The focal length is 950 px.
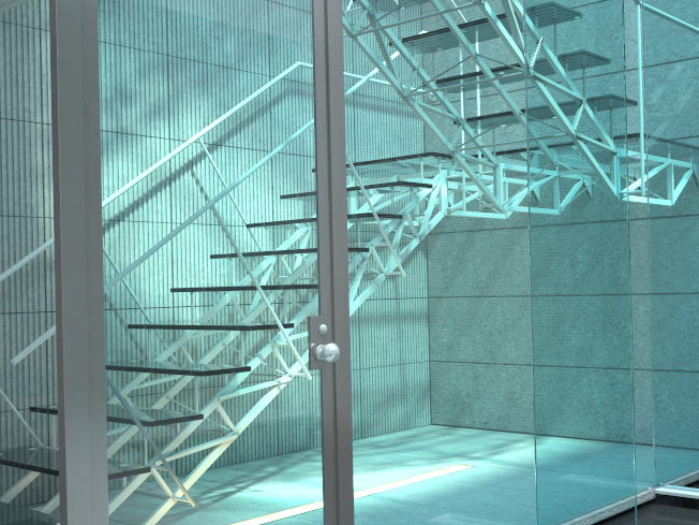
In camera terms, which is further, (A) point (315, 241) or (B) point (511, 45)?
(B) point (511, 45)

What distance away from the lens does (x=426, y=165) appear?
291cm

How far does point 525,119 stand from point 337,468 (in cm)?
146

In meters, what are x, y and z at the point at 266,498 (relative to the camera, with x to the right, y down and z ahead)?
(-0.21, 0.59, 2.40)

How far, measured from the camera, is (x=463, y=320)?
3.02 metres

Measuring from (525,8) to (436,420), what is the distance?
1.49 m

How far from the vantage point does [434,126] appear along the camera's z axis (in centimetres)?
295

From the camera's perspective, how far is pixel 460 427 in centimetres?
299

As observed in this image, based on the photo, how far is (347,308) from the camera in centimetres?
262

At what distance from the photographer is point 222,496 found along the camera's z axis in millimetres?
2295

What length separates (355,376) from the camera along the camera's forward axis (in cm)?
265

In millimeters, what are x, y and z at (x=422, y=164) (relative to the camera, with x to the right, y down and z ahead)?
(225, -298, 2898)

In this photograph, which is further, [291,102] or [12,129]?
[12,129]

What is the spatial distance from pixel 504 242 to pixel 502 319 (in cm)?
26

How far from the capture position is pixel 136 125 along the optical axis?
7.08ft

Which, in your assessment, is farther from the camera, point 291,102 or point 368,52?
point 368,52

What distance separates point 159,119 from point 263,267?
456mm

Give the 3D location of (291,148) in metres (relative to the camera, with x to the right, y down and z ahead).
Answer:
(-0.15, -0.30, 2.50)

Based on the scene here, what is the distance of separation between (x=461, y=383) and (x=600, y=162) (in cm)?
87

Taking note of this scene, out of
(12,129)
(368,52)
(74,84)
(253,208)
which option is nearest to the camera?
(74,84)

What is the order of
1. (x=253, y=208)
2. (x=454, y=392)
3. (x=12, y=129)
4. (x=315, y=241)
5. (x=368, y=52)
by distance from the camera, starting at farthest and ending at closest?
(x=12, y=129), (x=454, y=392), (x=368, y=52), (x=315, y=241), (x=253, y=208)

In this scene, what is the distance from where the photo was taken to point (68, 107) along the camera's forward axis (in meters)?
2.03

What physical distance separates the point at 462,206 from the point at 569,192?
0.43 m
